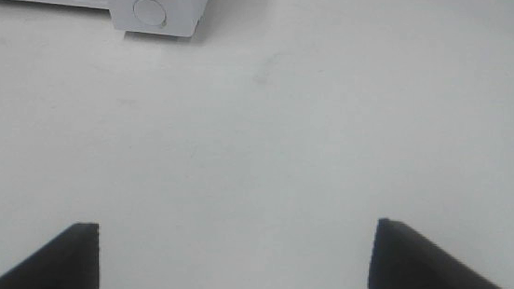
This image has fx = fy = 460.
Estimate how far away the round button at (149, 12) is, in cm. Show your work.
Physical size ≈ 3.4 cm
Edge pixels: (134, 12), (165, 12)
Size in pixels = 165 − 134 = 31 px
Distance = focal length × physical size ÷ size in pixels = 460 × 3.4 ÷ 31 = 50.5 cm
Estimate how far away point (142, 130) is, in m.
0.46
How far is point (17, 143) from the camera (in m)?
0.45
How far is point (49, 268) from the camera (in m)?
0.09
